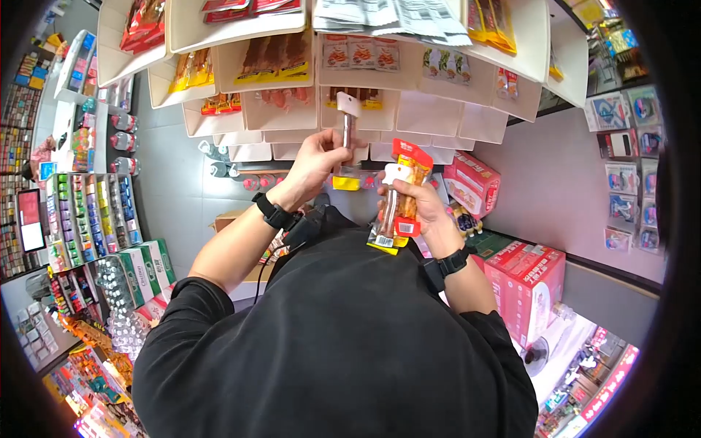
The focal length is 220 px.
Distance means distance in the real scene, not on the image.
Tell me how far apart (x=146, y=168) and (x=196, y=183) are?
1.907 feet

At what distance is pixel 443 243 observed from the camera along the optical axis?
37.8 cm

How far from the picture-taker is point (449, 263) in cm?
36.4

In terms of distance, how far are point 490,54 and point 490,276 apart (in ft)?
3.246

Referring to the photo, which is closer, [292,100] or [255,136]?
[292,100]

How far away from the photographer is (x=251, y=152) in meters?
0.972

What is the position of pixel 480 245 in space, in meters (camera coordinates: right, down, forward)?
(0.832, 0.261, 1.036)

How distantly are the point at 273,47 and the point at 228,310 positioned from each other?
1.908ft

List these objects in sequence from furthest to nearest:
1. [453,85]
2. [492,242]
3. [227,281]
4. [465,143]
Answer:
[492,242], [465,143], [453,85], [227,281]

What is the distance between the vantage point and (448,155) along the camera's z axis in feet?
3.167

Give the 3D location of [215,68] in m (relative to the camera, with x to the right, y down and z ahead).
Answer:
(-0.255, -0.288, 0.382)

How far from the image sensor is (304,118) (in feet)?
2.191

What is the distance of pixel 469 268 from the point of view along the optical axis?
35.4 cm

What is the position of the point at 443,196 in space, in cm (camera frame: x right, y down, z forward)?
(66.3, -1.4, 121.6)

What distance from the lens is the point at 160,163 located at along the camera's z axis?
1347 millimetres

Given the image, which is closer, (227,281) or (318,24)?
(318,24)

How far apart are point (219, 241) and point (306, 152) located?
7.91 inches

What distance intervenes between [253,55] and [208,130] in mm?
295

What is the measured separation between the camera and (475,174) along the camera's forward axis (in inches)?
36.90

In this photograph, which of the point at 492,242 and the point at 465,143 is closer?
the point at 465,143

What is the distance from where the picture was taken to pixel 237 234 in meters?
0.326

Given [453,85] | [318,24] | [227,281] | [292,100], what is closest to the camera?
[318,24]

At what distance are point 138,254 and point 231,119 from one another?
3.958 ft
